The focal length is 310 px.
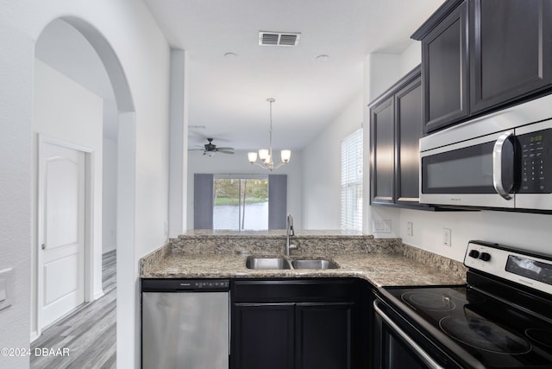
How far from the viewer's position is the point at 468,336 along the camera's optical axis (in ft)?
3.82

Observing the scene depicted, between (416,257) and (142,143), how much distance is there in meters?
2.16

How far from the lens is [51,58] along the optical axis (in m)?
2.88

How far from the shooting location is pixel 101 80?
3.48 metres

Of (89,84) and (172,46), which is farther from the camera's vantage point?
(89,84)

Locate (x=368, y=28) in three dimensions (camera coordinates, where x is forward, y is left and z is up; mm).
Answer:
(2283, -681, 1140)

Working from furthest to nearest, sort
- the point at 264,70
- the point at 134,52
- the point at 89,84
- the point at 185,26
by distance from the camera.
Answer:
the point at 89,84 > the point at 264,70 > the point at 185,26 > the point at 134,52

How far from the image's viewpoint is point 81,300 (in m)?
3.91

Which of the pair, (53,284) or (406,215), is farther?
(53,284)

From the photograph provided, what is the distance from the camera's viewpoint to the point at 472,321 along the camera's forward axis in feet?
4.30

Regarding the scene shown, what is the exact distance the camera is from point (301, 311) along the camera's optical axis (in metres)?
2.03

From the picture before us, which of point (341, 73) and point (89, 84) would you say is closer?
point (341, 73)

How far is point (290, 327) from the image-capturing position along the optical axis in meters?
2.02

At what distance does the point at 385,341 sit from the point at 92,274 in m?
3.79

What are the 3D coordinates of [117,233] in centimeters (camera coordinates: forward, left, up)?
(187, 95, -30)

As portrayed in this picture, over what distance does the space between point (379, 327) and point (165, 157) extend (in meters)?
1.95

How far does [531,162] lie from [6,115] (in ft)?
5.31

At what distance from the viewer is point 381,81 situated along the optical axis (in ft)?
8.91

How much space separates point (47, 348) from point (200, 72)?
294 centimetres

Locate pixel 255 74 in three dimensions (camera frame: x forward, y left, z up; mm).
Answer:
(3100, 202, 1092)

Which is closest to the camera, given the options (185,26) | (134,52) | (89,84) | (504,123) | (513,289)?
(504,123)

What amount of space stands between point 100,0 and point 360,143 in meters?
2.95

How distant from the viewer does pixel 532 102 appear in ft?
3.38
